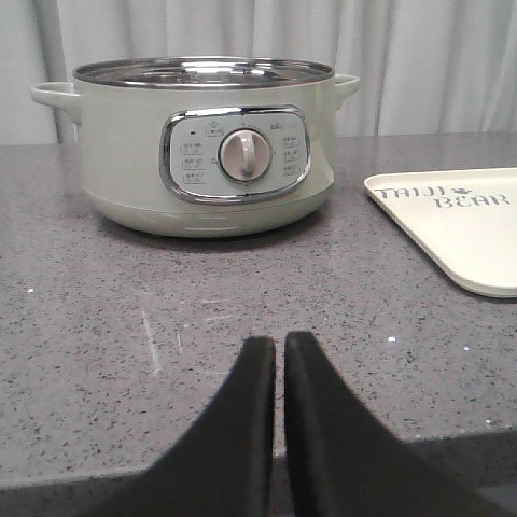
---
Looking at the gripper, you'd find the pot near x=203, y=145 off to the left in this shot.
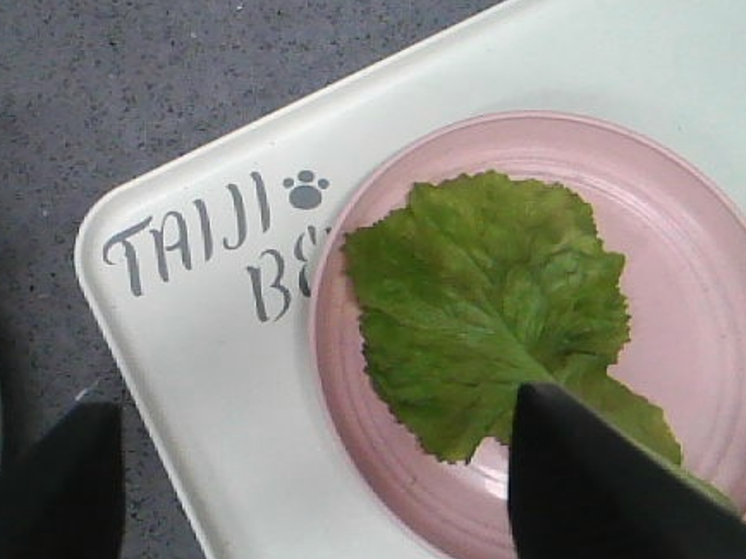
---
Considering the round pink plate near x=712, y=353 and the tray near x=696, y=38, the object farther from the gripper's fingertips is the tray.
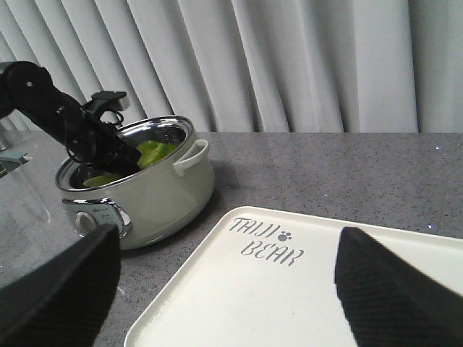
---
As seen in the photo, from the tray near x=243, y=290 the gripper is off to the left.
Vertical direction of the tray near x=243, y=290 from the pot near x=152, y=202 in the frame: down
